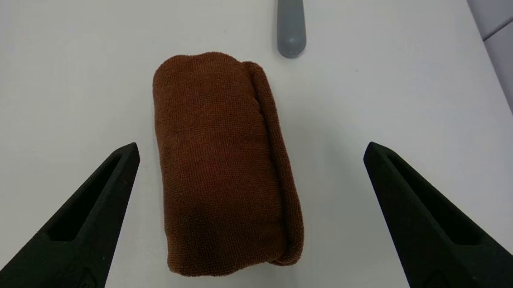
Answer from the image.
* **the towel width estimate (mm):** 74
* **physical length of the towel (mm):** 129
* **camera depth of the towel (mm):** 157
